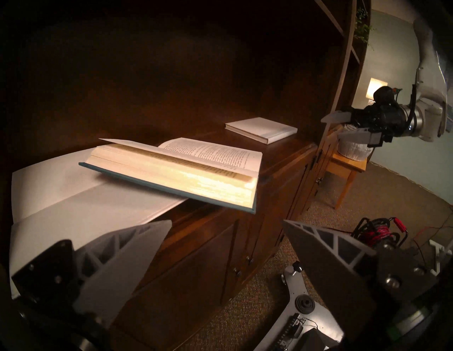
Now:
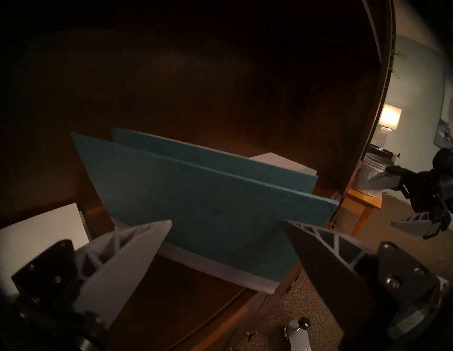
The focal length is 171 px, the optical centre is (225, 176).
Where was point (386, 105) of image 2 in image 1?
[372, 79]
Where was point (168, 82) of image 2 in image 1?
[179, 58]
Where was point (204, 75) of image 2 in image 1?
[203, 52]
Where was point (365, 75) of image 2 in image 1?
[331, 48]
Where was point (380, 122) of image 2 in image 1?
[365, 95]
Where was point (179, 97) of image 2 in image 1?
[186, 70]
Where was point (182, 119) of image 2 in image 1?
[189, 87]
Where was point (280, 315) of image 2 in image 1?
[277, 265]
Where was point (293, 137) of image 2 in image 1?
[278, 103]
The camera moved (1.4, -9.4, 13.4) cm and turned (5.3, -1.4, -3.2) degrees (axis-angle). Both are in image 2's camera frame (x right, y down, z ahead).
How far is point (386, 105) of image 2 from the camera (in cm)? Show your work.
Match in image 1: (372, 79)
Lens distortion: too large to triangulate
Depth by eye ≈ 182.8 cm
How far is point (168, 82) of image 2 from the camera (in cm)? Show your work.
Match in image 1: (179, 58)
Lens distortion: too large to triangulate
Depth by eye ≈ 31.1 cm
